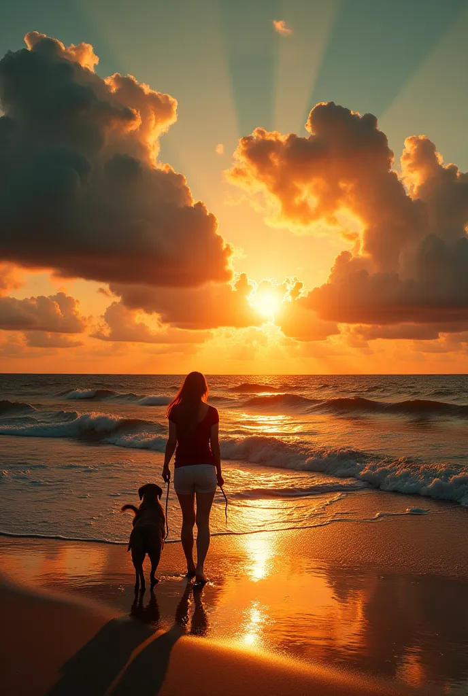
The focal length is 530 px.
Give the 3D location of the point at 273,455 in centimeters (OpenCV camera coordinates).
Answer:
(110, 302, 1484)

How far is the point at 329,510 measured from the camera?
357 inches

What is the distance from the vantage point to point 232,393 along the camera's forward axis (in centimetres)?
5784

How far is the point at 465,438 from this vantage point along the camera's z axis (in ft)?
59.6

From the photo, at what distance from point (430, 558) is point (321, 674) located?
11.5 ft

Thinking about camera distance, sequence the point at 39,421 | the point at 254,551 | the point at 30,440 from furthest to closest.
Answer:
the point at 39,421 > the point at 30,440 > the point at 254,551

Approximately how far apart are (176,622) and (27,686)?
137 centimetres

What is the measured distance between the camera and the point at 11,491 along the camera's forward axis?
32.0 ft

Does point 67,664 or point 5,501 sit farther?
point 5,501

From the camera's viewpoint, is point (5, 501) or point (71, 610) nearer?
point (71, 610)

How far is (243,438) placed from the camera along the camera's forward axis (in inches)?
664

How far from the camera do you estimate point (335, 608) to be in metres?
4.80

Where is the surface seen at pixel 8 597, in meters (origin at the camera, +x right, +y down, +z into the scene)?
(-2.05, 2.27, 4.80)

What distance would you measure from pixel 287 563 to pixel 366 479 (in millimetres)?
6128

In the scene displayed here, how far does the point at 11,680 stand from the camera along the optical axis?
3.30 meters

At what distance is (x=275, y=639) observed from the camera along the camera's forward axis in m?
4.05

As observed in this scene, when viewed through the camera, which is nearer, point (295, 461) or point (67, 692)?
point (67, 692)

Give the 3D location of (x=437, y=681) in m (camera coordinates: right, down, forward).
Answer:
(1.34, 2.21, 3.48)

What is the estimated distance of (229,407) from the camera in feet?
131

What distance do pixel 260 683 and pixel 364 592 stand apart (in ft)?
7.37

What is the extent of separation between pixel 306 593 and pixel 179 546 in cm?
226

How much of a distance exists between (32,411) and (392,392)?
99.4ft

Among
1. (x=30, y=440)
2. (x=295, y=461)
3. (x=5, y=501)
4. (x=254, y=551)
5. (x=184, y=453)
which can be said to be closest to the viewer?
(x=184, y=453)
